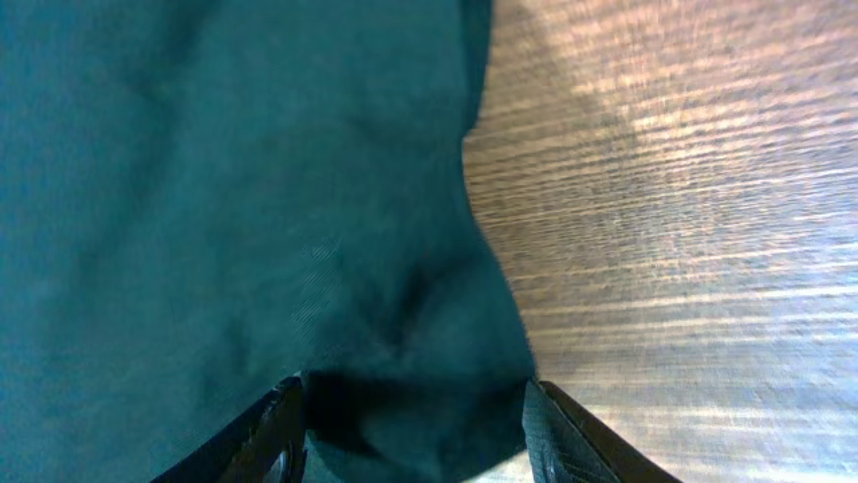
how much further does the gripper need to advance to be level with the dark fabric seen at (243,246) 60 mm
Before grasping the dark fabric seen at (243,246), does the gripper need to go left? Yes
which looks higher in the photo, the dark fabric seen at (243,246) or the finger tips The dark fabric seen at (243,246)
